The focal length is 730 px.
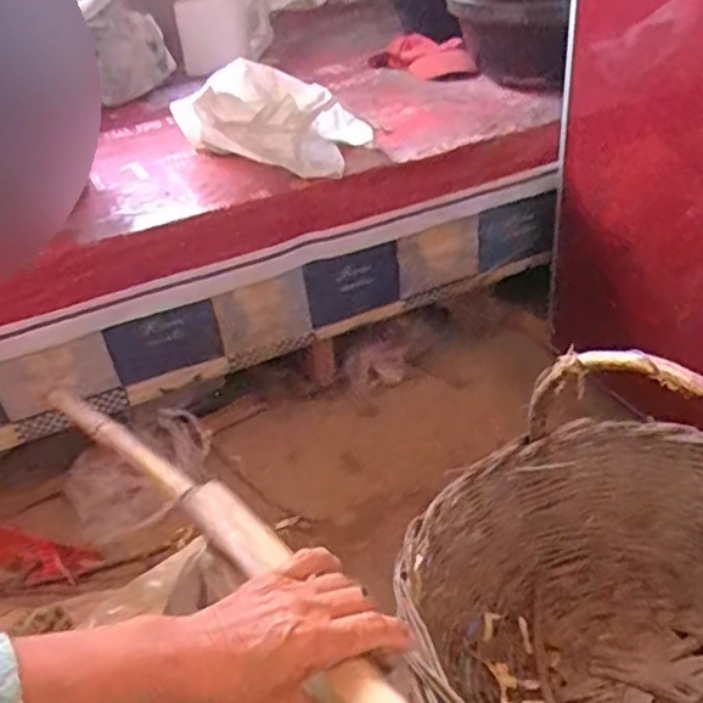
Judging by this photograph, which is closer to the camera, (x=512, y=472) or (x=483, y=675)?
(x=483, y=675)

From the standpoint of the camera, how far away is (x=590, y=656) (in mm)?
834

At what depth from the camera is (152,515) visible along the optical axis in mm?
1104

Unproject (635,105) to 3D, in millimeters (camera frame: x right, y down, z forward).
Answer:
(424, -368, 1085)

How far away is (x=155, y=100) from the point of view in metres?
1.589

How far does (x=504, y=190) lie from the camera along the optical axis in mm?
1230

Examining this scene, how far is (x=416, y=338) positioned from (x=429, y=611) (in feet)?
1.882

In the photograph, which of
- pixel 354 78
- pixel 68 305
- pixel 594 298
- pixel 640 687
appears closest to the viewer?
pixel 640 687

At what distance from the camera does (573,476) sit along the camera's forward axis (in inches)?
36.53

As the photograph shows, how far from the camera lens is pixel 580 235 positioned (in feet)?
4.041

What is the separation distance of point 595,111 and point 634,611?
2.373ft

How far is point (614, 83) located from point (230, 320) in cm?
67.8

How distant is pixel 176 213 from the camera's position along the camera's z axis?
1.031 m

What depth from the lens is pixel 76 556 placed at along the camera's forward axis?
3.470ft

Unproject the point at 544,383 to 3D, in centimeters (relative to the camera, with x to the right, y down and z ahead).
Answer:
(21.5, 3.6, 81.2)

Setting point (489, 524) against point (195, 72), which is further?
point (195, 72)

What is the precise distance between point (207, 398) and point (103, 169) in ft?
1.466

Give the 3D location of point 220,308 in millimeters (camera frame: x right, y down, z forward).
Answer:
(-198, -65, 1102)

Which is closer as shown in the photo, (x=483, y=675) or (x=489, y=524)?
(x=483, y=675)

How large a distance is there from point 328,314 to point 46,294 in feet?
1.449

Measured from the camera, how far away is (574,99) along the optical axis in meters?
1.107

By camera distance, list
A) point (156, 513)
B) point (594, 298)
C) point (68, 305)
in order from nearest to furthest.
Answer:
1. point (68, 305)
2. point (156, 513)
3. point (594, 298)

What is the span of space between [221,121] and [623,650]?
34.93 inches
